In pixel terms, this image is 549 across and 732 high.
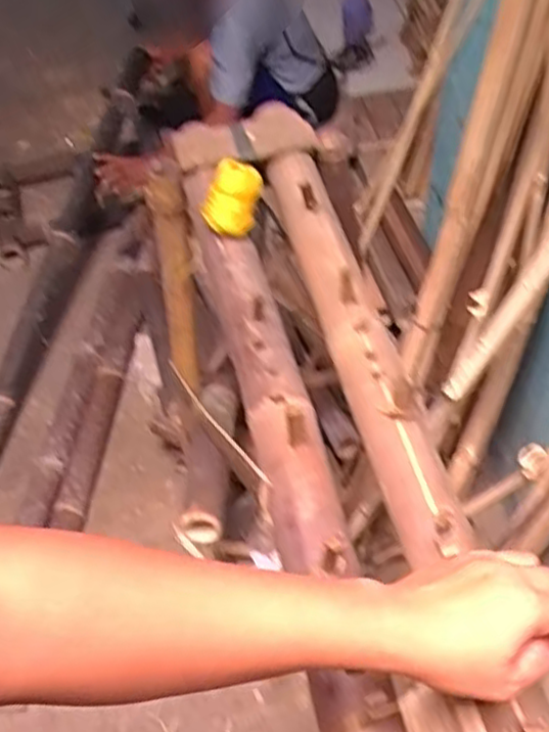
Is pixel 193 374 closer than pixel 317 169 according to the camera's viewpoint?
No

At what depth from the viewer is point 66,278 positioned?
1938 millimetres

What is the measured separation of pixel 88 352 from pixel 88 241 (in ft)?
1.98

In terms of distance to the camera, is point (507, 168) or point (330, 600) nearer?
point (330, 600)

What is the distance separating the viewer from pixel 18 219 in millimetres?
2355

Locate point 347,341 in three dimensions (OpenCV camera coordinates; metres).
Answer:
(0.083, -0.027, 0.830)

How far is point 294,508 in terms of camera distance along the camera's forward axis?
0.68 metres

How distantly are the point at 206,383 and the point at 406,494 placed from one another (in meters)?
0.82

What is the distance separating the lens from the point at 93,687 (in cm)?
38.3

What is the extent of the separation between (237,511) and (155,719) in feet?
1.44

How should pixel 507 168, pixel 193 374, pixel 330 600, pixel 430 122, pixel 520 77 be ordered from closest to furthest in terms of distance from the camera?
1. pixel 330 600
2. pixel 520 77
3. pixel 507 168
4. pixel 193 374
5. pixel 430 122

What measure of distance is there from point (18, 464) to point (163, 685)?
152.3cm

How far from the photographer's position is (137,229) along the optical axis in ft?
7.66

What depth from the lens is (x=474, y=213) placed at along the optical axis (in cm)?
105.2

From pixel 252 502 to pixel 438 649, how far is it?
43.35 inches

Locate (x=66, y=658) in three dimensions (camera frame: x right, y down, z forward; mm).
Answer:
(-107, 151, 363)

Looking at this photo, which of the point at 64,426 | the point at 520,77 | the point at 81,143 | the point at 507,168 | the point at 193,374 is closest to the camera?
the point at 520,77

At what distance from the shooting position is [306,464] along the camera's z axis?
0.71 metres

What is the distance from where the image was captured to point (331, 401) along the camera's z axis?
167.7 centimetres

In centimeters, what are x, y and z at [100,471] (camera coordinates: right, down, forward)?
(-43.0, 26.2, 177.4)

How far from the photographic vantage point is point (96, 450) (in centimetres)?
180.6

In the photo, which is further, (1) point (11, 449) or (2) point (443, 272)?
(1) point (11, 449)

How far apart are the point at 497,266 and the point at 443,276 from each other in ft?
0.31
